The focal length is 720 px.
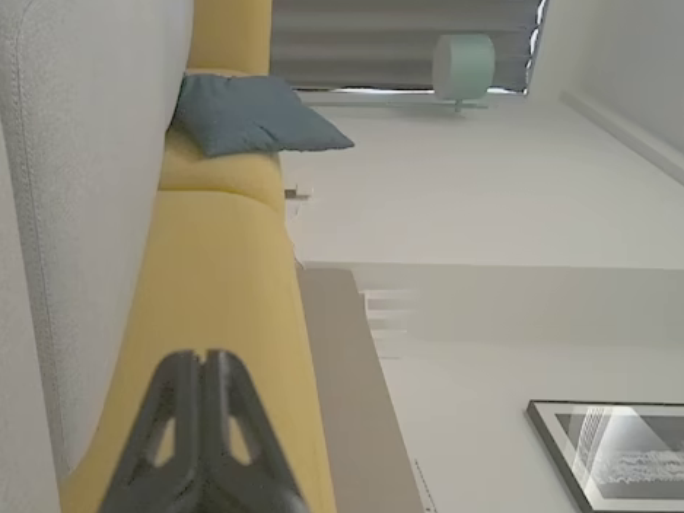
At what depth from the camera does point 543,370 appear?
2276mm

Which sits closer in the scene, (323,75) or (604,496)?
(604,496)

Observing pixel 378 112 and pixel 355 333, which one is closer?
pixel 355 333

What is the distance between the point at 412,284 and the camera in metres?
2.234

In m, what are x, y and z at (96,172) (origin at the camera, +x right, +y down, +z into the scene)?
(-0.260, -0.091, 0.736)

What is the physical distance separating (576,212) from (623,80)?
52.25 inches

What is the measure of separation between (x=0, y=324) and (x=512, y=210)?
2.423 meters

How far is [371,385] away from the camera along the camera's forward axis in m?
1.662

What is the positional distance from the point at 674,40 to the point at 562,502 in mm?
2357

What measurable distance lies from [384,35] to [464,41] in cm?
57.7

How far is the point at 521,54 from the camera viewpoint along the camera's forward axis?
4054 millimetres

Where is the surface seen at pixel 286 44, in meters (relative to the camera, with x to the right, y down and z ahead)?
(-0.298, -1.096, 3.799)

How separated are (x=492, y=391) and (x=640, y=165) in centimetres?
154.8

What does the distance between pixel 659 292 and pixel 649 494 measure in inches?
31.02

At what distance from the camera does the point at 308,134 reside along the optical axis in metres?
2.058

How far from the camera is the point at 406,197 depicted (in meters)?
2.676

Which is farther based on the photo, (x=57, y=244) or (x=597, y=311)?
(x=597, y=311)

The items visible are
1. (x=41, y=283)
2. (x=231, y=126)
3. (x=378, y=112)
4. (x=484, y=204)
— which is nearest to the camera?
(x=41, y=283)

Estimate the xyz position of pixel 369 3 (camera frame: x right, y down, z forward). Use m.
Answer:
(0.120, -1.266, 3.775)

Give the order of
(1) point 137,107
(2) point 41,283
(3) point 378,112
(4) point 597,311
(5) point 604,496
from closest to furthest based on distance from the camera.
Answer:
(2) point 41,283
(1) point 137,107
(5) point 604,496
(4) point 597,311
(3) point 378,112

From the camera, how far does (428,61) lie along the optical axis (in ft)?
13.046

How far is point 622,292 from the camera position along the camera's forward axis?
7.787ft

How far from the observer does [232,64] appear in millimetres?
2798
